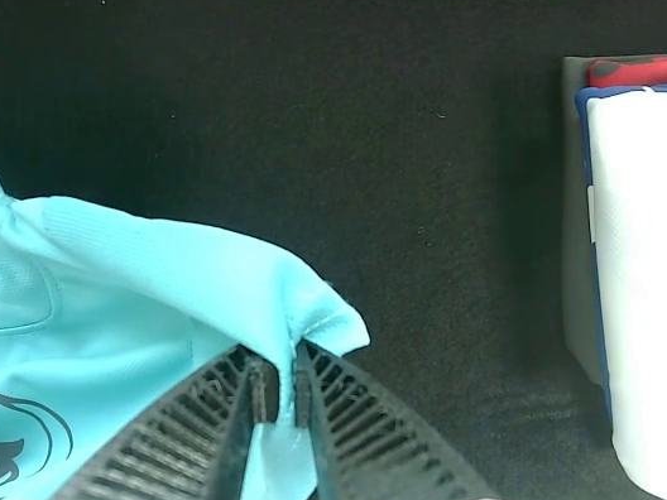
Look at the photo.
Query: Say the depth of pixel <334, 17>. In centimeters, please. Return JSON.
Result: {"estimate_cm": 27.6}
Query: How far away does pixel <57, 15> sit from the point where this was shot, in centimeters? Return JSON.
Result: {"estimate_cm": 28.4}
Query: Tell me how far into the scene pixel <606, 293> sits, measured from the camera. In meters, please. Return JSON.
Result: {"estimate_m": 0.206}
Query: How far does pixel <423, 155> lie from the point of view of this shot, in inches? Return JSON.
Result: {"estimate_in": 10.6}
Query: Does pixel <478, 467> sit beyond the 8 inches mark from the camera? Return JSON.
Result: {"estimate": true}
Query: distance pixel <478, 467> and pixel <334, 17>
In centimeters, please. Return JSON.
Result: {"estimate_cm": 22.0}
